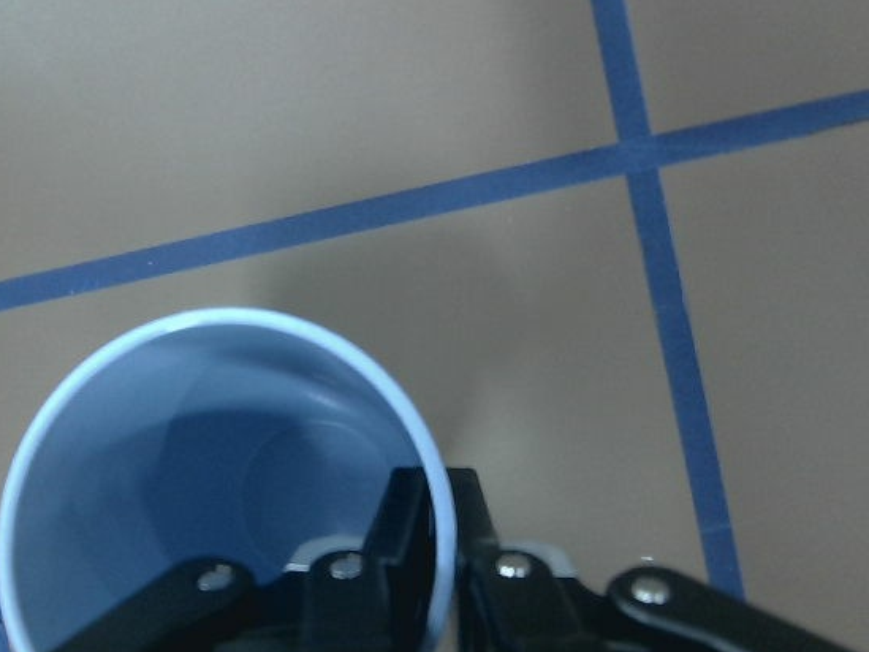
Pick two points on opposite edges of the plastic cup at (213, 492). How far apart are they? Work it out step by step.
Real size: about 8.4 cm
Edge pixels: (6, 480), (452, 506)
Size in the image = sqrt((452 - 6)^2 + (506 - 480)^2) = 447 px
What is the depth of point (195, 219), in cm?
24.0
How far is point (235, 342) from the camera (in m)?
0.155
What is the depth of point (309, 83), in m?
0.234
